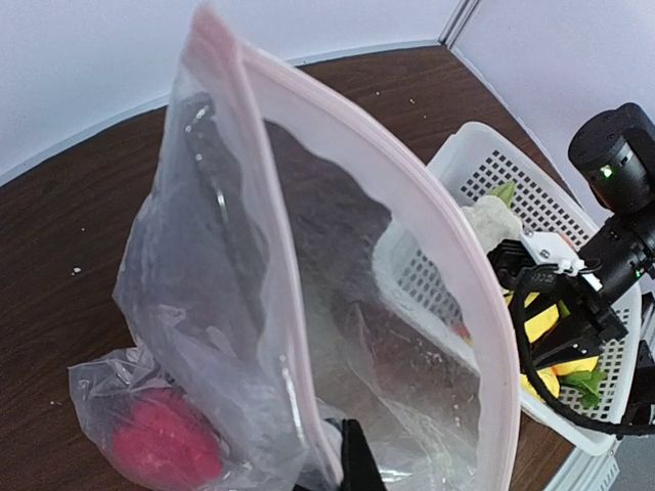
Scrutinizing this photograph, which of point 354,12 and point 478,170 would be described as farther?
point 354,12

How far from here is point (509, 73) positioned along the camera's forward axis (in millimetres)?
576

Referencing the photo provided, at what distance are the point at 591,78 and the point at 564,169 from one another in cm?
19.2

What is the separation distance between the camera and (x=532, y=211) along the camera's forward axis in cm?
39.3

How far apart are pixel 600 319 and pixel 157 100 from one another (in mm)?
561

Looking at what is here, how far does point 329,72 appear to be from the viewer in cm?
49.1

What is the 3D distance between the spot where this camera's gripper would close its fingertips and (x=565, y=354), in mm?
251

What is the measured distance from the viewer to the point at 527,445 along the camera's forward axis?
340 millimetres

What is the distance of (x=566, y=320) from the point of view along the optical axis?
0.788 ft

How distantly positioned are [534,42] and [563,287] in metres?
0.546

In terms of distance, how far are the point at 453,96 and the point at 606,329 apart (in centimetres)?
47.8

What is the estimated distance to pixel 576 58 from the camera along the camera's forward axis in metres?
0.449

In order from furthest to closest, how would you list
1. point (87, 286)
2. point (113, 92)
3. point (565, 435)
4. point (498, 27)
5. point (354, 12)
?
point (498, 27), point (354, 12), point (113, 92), point (87, 286), point (565, 435)

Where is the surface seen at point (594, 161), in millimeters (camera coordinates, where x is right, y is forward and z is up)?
(177, 184, 65)

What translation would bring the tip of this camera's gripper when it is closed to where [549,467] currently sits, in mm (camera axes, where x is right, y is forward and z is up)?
(279, 241, -226)

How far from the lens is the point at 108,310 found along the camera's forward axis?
0.959 feet

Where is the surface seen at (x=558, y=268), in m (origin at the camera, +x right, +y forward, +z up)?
(0.162, 0.216, -0.009)

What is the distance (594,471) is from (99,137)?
0.839 m

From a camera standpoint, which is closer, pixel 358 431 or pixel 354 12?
pixel 358 431

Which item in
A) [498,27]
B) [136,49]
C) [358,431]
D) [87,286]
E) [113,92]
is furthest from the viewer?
[498,27]

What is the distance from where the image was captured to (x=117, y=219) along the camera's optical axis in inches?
12.91

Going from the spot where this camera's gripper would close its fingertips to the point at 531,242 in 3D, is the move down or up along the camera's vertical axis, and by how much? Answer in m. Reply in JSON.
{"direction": "up", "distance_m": 0.062}

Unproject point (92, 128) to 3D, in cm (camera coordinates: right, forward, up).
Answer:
(-32.8, 36.3, 17.2)

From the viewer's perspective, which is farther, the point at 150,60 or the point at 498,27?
the point at 498,27

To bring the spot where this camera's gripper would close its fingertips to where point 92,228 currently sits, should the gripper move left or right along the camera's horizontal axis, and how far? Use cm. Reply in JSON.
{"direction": "left", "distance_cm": 27.1}

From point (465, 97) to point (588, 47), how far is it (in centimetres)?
26.5

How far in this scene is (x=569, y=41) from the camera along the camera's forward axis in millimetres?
443
